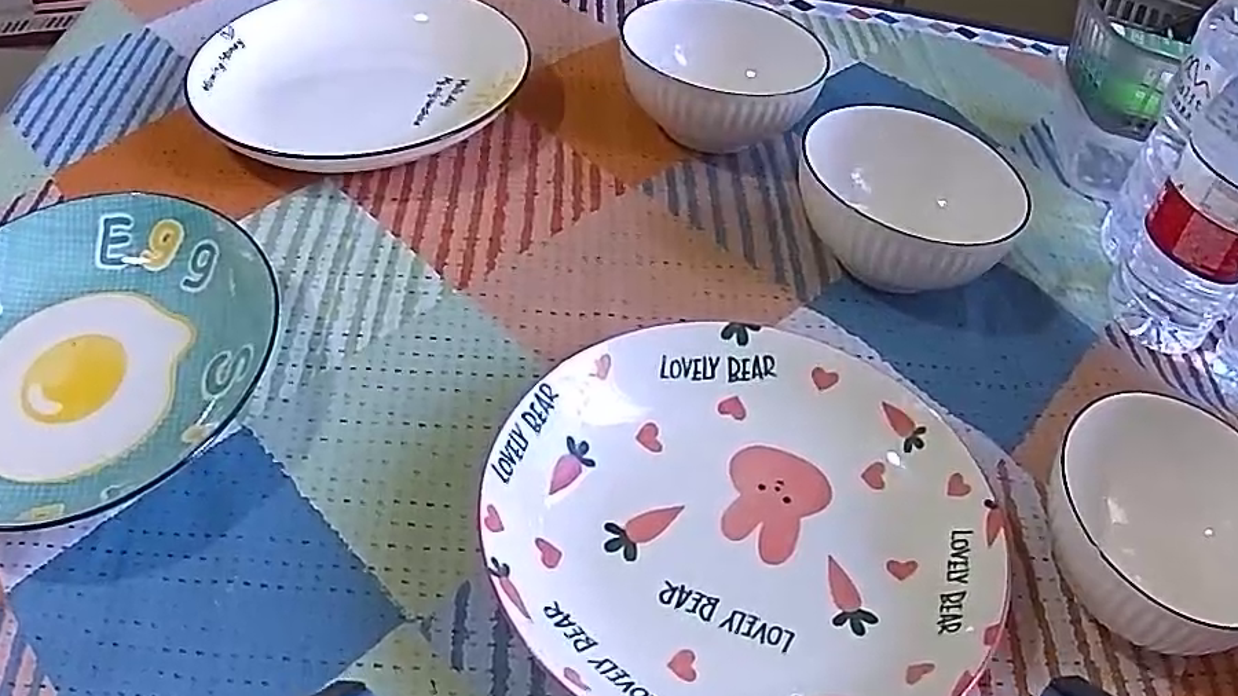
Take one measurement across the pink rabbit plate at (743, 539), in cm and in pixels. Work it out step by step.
Real size ≈ 20.4 cm
Edges: (478, 515), (1007, 575)
Size in pixels = √((1007 − 478)² + (575 − 515)²) = 532 px
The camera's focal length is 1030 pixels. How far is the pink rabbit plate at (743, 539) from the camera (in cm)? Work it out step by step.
Depth = focal length × real size / size in pixels = 1030 × 20.4 / 532 = 39.5 cm
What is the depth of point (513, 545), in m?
0.376
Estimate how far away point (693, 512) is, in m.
0.419
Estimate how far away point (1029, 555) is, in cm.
43.9
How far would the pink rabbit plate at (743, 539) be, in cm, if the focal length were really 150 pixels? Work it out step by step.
Depth = focal length × real size / size in pixels = 150 × 20.4 / 532 = 5.8 cm
